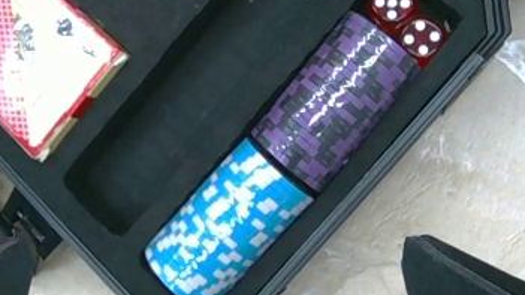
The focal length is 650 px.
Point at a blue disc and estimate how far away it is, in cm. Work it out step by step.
Location: (249, 204)
Edges: (168, 288), (277, 171)
Size in pixels = √((277 - 168)² + (288 - 171)²) = 160 px
Actual size ≈ 6.7 cm
Distance from the camera = focal length × actual size / size in pixels = 650 × 6.7 / 160 = 27.2 cm
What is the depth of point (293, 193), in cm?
26.5
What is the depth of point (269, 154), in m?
0.27
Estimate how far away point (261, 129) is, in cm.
27.5
